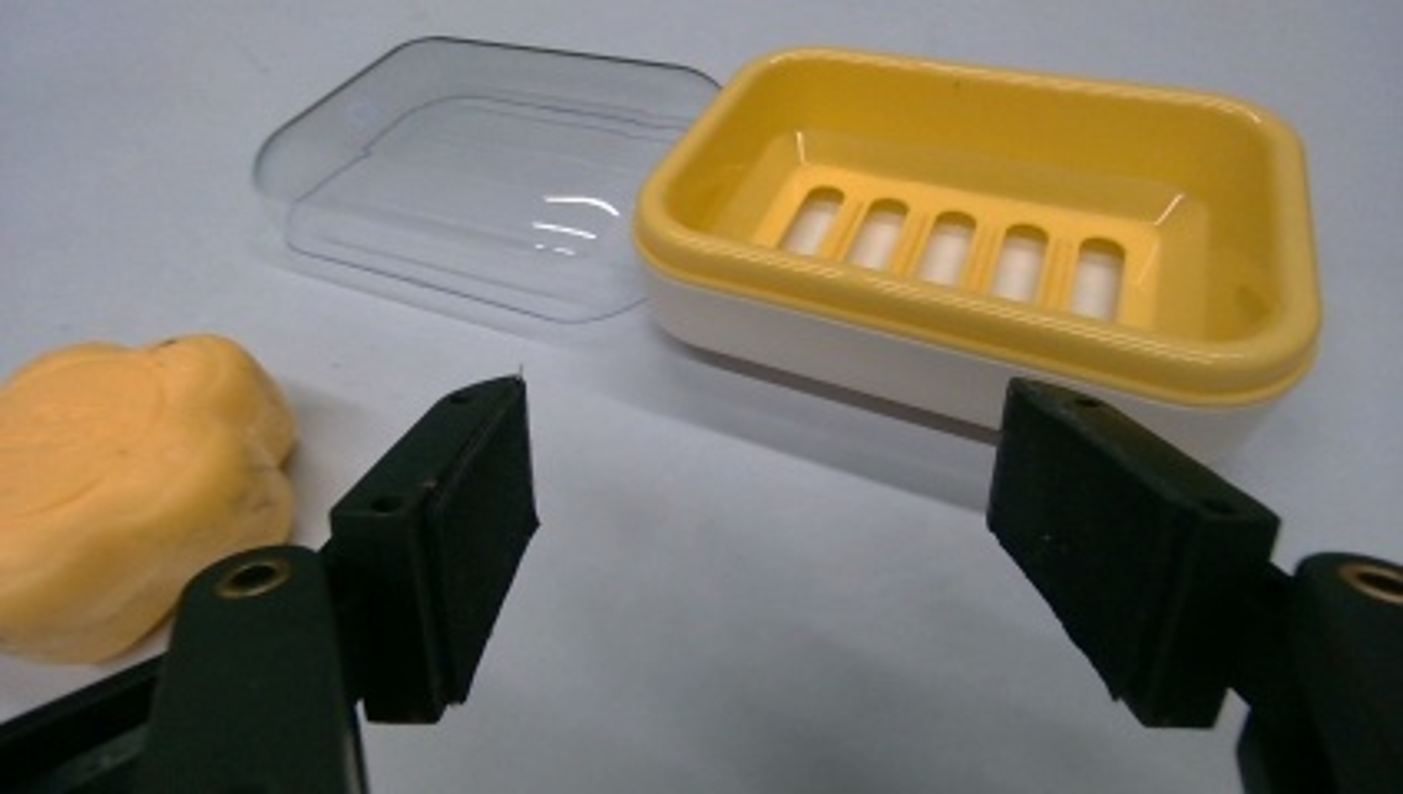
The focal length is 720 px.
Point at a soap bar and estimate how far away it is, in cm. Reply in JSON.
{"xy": [147, 431], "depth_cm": 12.8}
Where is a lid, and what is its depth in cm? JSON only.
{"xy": [451, 176], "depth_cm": 23.5}
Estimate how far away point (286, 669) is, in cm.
5.3
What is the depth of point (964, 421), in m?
0.15
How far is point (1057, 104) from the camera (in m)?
0.17
